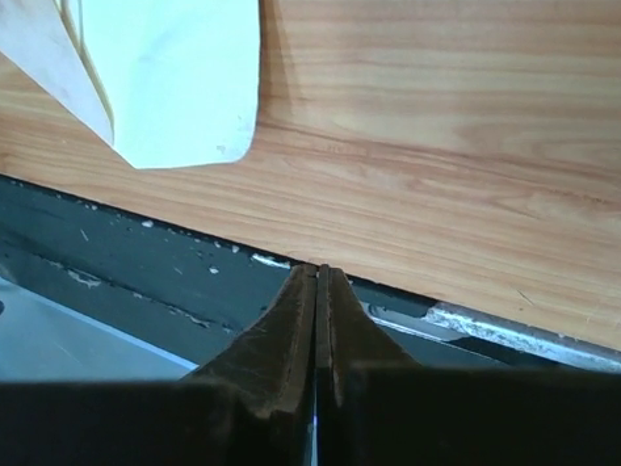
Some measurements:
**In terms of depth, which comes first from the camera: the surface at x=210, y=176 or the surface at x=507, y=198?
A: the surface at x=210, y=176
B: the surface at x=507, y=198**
B: the surface at x=507, y=198

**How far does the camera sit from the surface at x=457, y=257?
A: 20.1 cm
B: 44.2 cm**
A: 20.1 cm

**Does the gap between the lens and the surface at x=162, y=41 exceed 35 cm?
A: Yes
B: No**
B: No

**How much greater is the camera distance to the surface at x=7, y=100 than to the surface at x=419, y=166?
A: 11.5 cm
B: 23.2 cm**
A: 11.5 cm

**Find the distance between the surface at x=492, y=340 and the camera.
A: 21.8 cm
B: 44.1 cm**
A: 21.8 cm

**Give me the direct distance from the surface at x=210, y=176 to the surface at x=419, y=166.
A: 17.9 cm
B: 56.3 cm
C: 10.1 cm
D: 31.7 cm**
C: 10.1 cm

